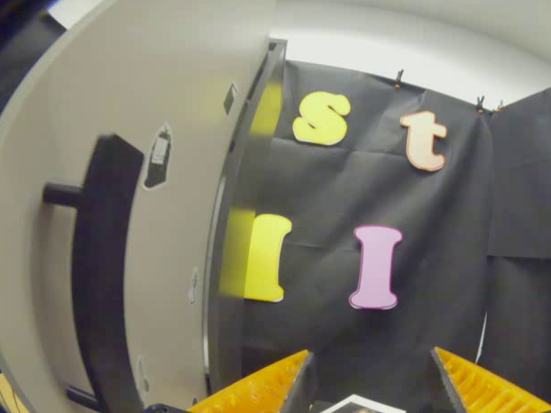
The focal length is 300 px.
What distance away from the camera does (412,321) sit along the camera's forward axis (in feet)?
2.42

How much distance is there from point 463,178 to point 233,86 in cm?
92.6

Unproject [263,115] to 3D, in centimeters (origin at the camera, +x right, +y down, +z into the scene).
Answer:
(-2.7, -16.4, 45.3)

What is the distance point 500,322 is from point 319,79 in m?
1.24

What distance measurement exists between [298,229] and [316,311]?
0.28 metres

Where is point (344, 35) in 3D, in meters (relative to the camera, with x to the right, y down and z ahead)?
(0.246, -0.964, 1.186)

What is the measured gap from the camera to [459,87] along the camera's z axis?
1.05 metres

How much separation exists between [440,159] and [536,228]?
17.63 inches

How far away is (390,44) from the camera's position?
1.15m

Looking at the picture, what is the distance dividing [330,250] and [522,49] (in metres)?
1.64

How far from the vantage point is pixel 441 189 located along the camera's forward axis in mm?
861

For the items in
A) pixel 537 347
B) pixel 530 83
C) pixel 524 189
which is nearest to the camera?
pixel 537 347

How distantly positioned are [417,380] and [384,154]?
0.88 m

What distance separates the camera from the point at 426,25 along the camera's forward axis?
1.09 meters

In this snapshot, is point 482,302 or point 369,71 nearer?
point 482,302

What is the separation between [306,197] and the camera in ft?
2.99

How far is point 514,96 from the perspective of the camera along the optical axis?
3.161ft

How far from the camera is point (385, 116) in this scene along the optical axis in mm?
1031

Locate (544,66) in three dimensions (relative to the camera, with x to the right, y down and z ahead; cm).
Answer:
(134.2, -99.8, 91.9)

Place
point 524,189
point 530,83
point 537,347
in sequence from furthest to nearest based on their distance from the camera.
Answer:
point 530,83, point 524,189, point 537,347

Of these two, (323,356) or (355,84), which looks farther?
(355,84)

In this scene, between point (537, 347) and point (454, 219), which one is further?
point (454, 219)

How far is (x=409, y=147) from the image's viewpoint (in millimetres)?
952
